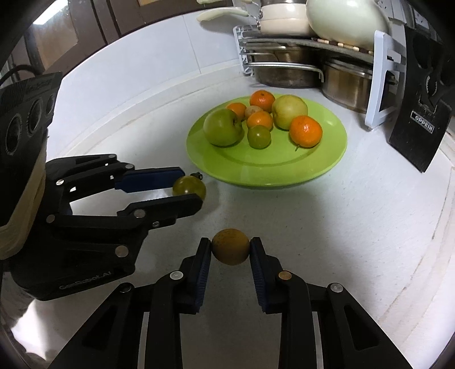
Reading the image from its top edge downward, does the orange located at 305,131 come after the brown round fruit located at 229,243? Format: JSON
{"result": "no"}

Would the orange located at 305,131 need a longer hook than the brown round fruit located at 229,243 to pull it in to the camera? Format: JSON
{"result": "yes"}

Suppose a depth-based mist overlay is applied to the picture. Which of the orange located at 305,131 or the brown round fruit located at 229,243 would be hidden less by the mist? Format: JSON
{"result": "the brown round fruit"}

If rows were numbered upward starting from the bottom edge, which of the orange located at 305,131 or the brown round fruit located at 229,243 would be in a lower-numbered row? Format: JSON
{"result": "the brown round fruit"}

